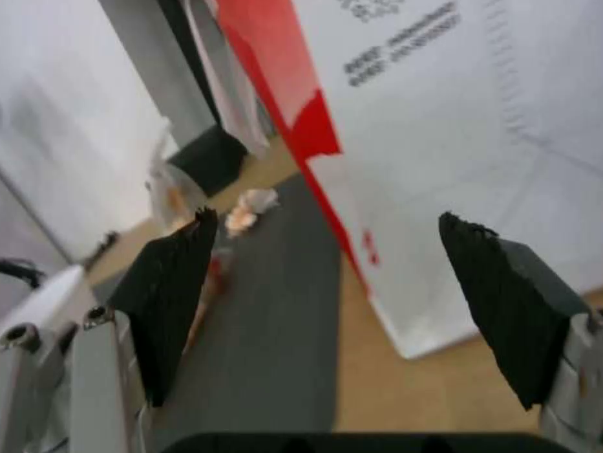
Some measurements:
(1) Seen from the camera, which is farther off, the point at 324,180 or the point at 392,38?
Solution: The point at 324,180.
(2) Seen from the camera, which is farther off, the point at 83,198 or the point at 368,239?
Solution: The point at 83,198.
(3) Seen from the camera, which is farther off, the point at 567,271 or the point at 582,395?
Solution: The point at 567,271.
